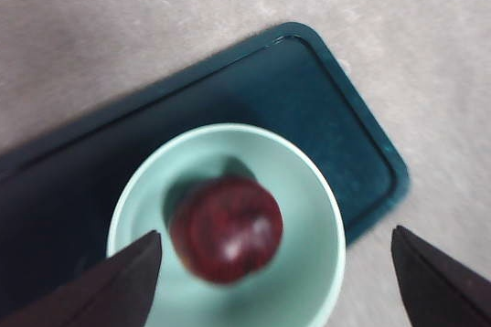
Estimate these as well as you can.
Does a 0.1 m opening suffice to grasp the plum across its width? yes
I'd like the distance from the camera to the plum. 0.221 m
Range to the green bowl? 0.233 m
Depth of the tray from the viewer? 0.243 m
